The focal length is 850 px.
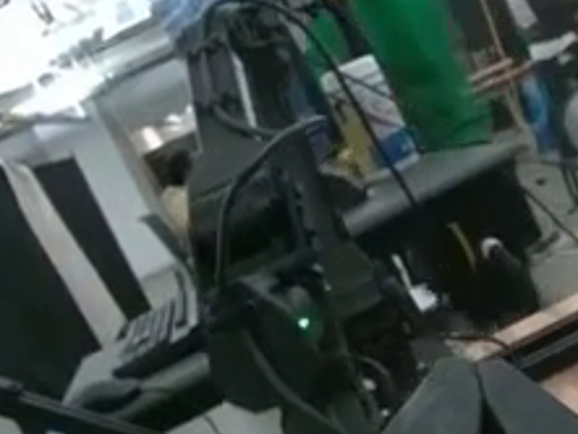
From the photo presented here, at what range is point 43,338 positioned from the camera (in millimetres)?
4443

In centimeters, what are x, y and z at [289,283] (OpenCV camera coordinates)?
(0.1, 4.2, 53.4)

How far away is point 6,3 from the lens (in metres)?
4.522

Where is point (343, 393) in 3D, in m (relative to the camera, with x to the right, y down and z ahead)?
(0.035, 0.110, 0.526)

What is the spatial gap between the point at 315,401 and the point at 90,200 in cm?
427.2

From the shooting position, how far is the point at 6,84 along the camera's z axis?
4588 mm

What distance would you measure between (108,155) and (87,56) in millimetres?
517

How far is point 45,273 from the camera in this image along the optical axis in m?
4.596

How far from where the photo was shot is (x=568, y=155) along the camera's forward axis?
460.1 centimetres

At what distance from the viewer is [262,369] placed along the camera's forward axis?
0.491m

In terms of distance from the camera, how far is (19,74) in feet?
15.033

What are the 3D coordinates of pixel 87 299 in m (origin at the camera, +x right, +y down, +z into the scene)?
(-1.048, 0.440, 4.655)

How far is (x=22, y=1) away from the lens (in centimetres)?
451.4

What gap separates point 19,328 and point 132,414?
3.467 metres

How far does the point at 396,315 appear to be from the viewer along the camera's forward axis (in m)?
0.741
